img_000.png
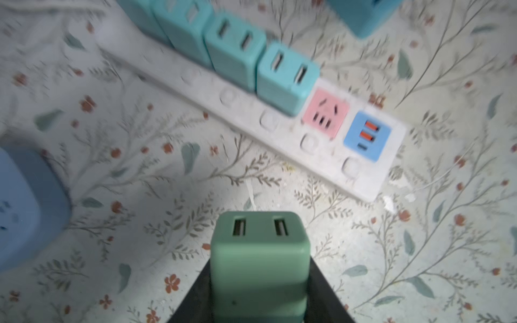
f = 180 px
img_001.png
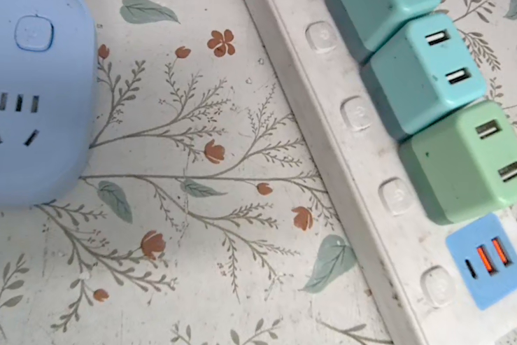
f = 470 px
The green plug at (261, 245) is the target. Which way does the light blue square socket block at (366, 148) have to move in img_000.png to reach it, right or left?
Left.
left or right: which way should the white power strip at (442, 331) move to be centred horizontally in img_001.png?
Left.
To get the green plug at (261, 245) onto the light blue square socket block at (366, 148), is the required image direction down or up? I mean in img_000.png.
Up.
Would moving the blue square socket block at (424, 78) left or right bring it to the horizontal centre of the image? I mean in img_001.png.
Left.
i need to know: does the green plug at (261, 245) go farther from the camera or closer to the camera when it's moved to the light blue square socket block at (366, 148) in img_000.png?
Farther.
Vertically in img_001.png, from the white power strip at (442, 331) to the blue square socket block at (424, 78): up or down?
Up.
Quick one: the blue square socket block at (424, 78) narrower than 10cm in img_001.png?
Yep.
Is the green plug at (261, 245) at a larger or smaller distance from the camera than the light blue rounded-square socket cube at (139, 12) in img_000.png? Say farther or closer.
Closer.
